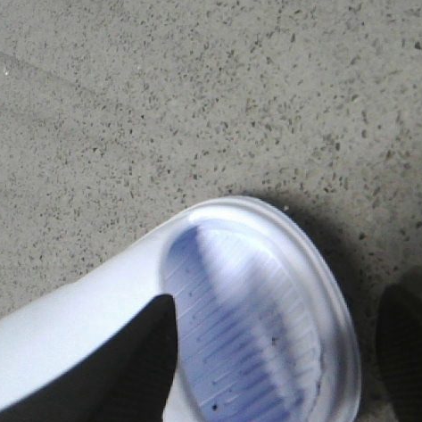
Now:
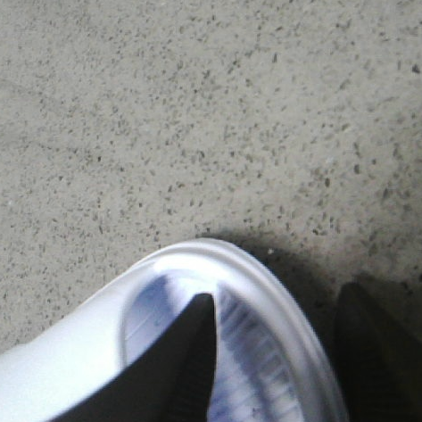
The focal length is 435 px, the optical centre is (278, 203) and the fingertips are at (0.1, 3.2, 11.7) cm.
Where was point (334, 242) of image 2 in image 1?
[342, 198]
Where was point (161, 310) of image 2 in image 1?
[192, 259]
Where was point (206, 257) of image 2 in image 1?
[236, 209]
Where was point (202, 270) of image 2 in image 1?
[232, 220]
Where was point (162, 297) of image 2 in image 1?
[193, 247]
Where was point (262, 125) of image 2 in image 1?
[280, 98]
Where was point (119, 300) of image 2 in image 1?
[158, 244]
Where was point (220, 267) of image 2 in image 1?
[250, 217]
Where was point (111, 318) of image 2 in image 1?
[150, 256]
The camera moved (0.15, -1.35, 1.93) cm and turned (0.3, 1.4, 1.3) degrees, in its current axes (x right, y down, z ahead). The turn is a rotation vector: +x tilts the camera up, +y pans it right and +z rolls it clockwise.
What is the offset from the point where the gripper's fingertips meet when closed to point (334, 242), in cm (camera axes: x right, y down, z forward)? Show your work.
Same point in image 1: (342, 198)
Lens distortion: small
With the camera's turn undone = (342, 198) rotated by (-0.3, -1.4, -1.3) degrees = (331, 199)
Disparity in y = 199 - 242 = -43 px
Pixels from centre = 199 - 203 = -4 px
Depth = (focal length · move down - pixels from centre · move ahead) / disparity = (435 · (-1.35) - (-4) · 1.93) / (-43) = (-587.25 - (-7.72)) / (-43) = -579.53 / (-43) = 13.5 cm
Right of the camera = (x - centre x) · depth / focal length = (334 - 278) · 13.5 / 435 = 1.7 cm
Down from the camera = (y - centre y) · depth / focal length = (242 - 203) · 13.5 / 435 = 1.2 cm
From the fingertips = (right, down, depth) - fingertips = (1.7, 1.2, 13.5) - (0.1, 3.2, 11.7) = (1.6, -2.0, 1.8) cm
Is that point where the fingertips would close? no
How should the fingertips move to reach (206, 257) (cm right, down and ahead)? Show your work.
Same point in image 1: (236, 209)
Lens distortion: small
With the camera's turn undone = (236, 209) rotated by (-0.3, -1.4, -1.3) degrees = (225, 212)
Disparity in y = 212 - 257 = -45 px
Pixels from centre = 212 - 203 = 9 px
Depth = (focal length · move down - pixels from centre · move ahead) / disparity = (435 · (-1.35) - 9 · 1.93) / (-45) = (-587.25 - 17.37) / (-45) = -604.62 / (-45) = 13.4 cm
Right of the camera = (x - centre x) · depth / focal length = (206 - 278) · 13.4 / 435 = -2.2 cm
Down from the camera = (y - centre y) · depth / focal length = (257 - 203) · 13.4 / 435 = 1.7 cm
From the fingertips = (right, down, depth) - fingertips = (-2.2, 1.7, 13.4) - (0.1, 3.2, 11.7) = (-2.3, -1.5, 1.7) cm
Is that point where the fingertips would close? no
